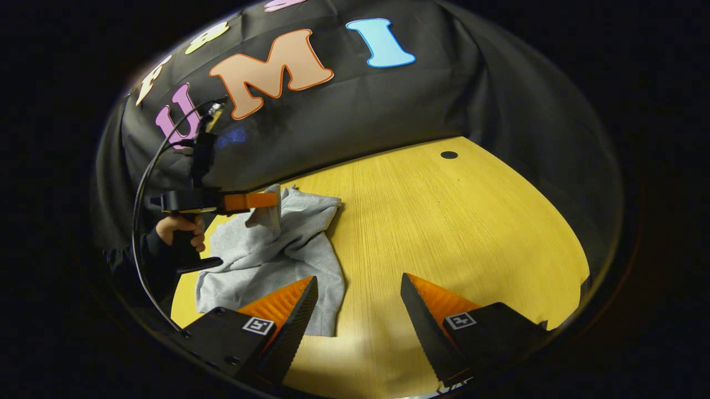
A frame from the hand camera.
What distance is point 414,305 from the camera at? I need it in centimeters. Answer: 10.2
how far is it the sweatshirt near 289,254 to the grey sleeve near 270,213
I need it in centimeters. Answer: 10.4
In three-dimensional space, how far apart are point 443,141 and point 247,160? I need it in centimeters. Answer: 77.4
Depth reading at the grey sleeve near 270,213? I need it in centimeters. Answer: 28.6
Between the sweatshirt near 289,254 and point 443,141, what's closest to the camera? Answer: sweatshirt near 289,254
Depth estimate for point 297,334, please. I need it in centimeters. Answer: 7.7
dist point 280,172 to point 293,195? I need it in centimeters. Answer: 20.6
